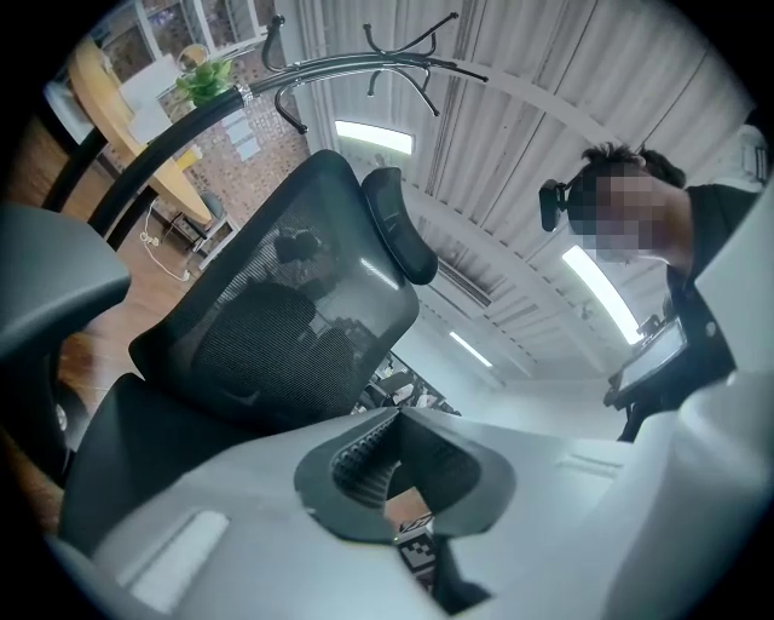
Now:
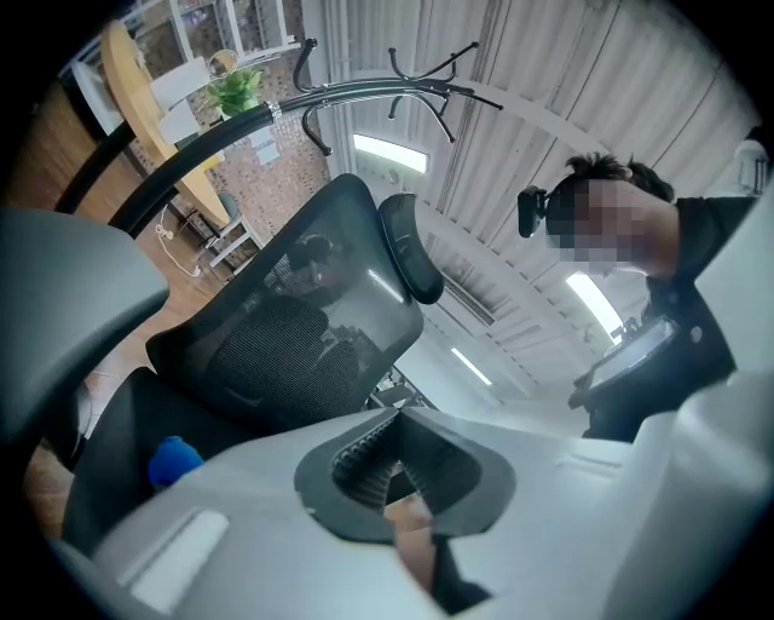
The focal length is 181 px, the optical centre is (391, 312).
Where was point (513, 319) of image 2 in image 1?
[510, 299]
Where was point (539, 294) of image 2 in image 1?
[535, 273]
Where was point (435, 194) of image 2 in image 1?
[424, 176]
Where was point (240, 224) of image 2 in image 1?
[226, 223]
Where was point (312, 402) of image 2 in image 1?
[308, 396]
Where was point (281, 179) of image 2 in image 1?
[264, 174]
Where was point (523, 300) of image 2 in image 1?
[518, 280]
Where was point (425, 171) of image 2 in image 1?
[411, 152]
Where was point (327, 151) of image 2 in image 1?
[302, 129]
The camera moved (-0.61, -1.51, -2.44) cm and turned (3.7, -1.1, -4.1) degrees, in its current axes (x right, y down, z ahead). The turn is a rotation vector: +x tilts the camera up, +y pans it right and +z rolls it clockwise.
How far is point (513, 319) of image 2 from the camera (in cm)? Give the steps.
Same point in image 1: (510, 299)
Lens distortion: too large to triangulate
Estimated depth ~ 248.9 cm
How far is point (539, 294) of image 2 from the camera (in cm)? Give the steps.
Same point in image 1: (535, 273)
Lens distortion: too large to triangulate
Estimated depth ~ 186.0 cm
